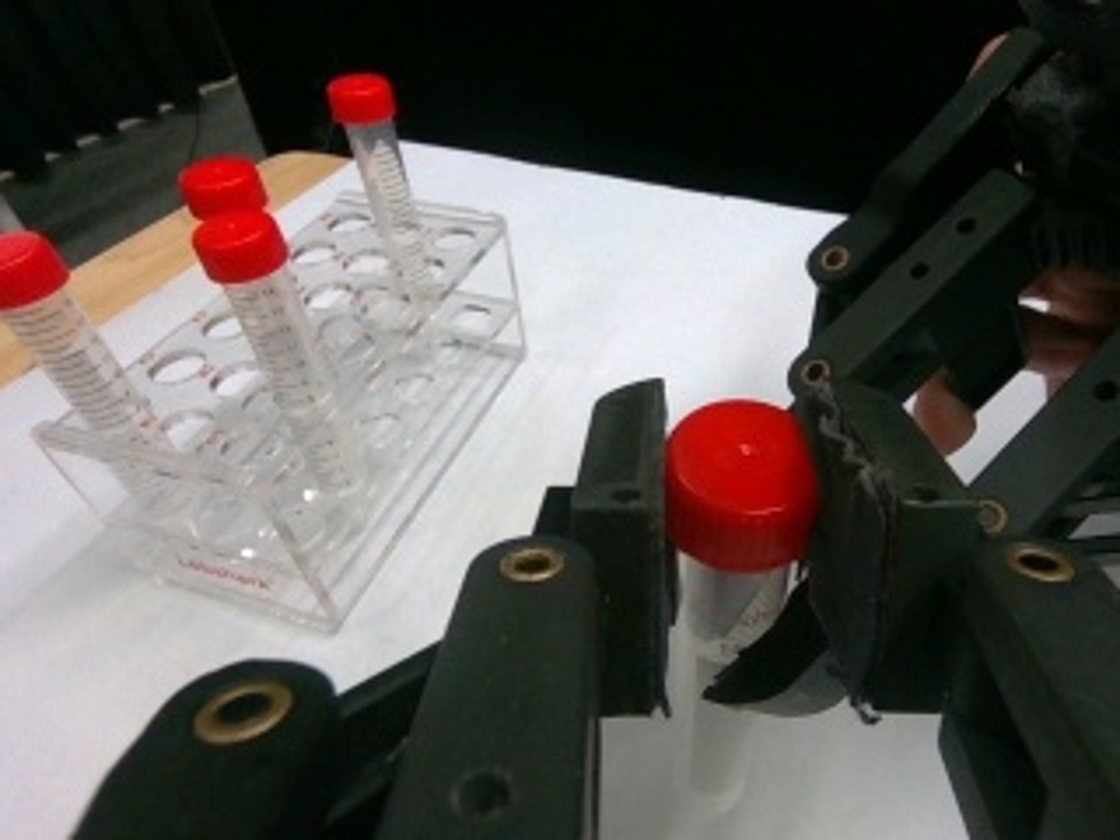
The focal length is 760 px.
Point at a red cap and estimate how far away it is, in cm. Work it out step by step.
Location: (743, 481)
Endpoints: (742, 400), (742, 572)
Apparent size = 572 − 400 = 172 px
Real size ≈ 2.0 cm
Distance from the camera = focal length × real size ÷ apparent size = 760 × 2.0 ÷ 172 = 8.8 cm
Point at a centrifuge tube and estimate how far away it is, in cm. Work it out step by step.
Location: (239, 236)
Endpoints: (261, 364), (317, 336)
Apparent size = √((317 − 261)² + (364 − 336)²) = 63 px
Real size ≈ 1.7 cm
Distance from the camera = focal length × real size ÷ apparent size = 760 × 1.7 ÷ 63 = 20.5 cm
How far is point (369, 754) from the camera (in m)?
0.065
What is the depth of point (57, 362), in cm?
20.4
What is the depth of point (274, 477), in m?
0.211
